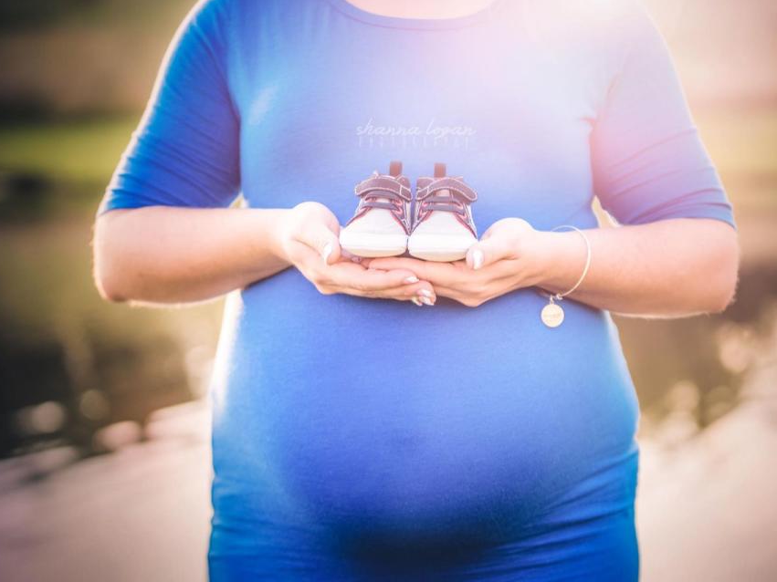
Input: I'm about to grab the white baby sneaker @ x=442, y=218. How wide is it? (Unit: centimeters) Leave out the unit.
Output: 5.2
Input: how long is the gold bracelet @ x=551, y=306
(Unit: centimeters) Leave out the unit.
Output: 9.2
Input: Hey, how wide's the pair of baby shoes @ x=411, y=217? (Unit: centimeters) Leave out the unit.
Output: 10.9
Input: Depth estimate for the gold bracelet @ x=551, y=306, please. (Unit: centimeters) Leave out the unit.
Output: 97.4
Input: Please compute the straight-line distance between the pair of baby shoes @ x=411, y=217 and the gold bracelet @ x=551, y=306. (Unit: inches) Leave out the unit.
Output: 6.2
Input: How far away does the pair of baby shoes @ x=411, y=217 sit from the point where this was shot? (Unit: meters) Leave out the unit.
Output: 0.937
